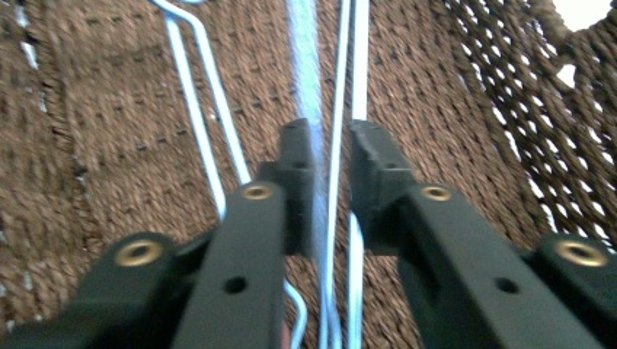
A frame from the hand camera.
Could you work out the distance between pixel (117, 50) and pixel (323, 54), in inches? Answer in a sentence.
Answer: The distance separating pixel (117, 50) and pixel (323, 54) is roughly 5 in.
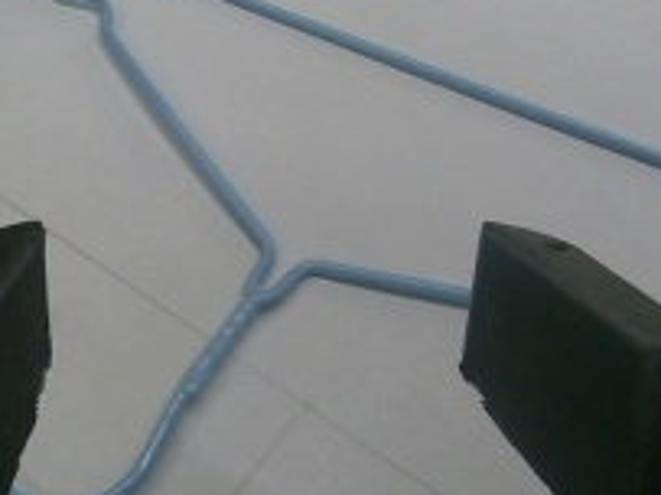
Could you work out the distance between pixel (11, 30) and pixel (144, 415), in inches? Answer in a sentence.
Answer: The distance separating pixel (11, 30) and pixel (144, 415) is roughly 7 in.
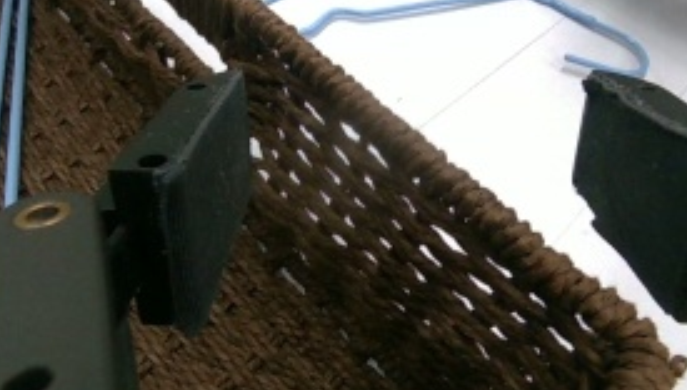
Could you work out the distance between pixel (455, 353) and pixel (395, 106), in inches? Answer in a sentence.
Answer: The distance separating pixel (455, 353) and pixel (395, 106) is roughly 7 in.
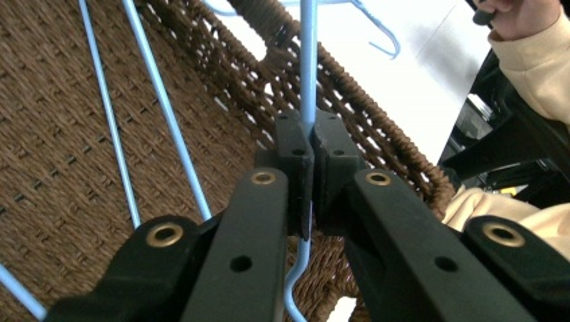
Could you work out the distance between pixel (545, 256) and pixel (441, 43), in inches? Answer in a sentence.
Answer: The distance separating pixel (545, 256) and pixel (441, 43) is roughly 20 in.
